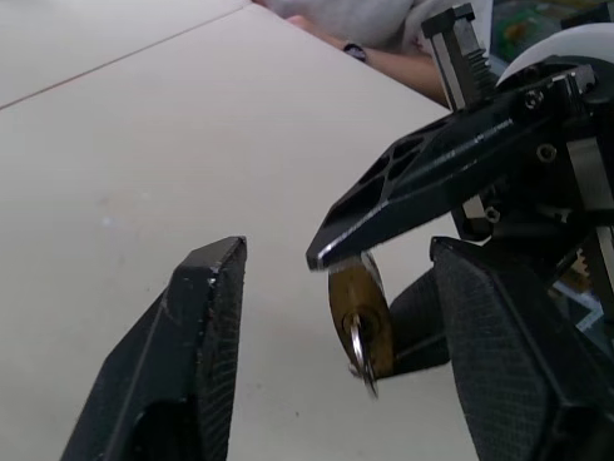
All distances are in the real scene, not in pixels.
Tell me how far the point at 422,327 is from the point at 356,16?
2.289ft

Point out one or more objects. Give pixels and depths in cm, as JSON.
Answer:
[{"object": "padlock", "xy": [359, 302], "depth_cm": 11.1}]

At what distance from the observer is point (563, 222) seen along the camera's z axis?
130mm

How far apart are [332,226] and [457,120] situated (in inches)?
1.60

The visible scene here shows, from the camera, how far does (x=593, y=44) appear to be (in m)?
0.142

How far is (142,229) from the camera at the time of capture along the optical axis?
0.257 meters

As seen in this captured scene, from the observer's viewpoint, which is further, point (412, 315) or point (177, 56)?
point (177, 56)

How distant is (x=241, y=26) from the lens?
546 mm

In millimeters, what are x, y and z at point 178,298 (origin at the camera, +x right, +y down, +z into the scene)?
(-19, 10, 73)

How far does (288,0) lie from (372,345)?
73.9cm

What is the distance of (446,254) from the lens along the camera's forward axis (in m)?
0.107

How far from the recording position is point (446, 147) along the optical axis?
0.358 ft

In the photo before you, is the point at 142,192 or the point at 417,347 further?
the point at 142,192

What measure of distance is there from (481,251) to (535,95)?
0.141ft

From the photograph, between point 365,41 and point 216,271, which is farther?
point 365,41

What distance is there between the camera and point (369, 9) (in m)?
0.724

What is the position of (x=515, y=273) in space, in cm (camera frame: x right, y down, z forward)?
(3.4, 0.7, 8.2)

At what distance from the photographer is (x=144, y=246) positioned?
9.83 inches
